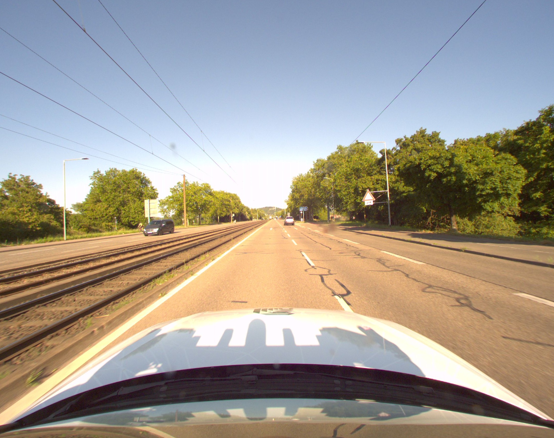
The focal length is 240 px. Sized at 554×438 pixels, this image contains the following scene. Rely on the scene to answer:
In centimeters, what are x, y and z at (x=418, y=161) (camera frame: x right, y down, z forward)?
(852, -347, 1498)

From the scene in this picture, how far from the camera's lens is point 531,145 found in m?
22.7

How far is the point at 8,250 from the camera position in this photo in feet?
54.7

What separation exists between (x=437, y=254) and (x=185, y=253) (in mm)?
10872

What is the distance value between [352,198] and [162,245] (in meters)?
31.1

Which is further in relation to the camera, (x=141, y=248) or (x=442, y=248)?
(x=141, y=248)

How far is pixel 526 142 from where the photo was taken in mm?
24582

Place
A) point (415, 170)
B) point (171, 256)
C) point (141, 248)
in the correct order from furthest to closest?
point (415, 170) > point (141, 248) > point (171, 256)

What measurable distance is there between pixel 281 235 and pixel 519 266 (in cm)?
1479

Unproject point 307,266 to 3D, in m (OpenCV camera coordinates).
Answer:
(0.95, 1.44, 7.61)

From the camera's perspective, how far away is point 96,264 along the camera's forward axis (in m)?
9.93

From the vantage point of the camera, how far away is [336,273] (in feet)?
21.9

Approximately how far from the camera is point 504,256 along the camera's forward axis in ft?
27.8

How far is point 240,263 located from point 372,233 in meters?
14.5

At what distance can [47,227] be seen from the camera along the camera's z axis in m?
27.1

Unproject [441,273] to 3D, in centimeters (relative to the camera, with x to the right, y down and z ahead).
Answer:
(428, 139, 653)

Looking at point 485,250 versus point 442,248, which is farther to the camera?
point 442,248

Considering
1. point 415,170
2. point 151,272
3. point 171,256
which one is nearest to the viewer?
point 151,272

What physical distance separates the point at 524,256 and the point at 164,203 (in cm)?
6743

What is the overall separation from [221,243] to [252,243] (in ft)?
10.5

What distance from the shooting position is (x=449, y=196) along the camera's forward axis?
15690 mm

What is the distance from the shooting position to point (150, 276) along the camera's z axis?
24.0 ft

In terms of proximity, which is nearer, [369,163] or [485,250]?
[485,250]
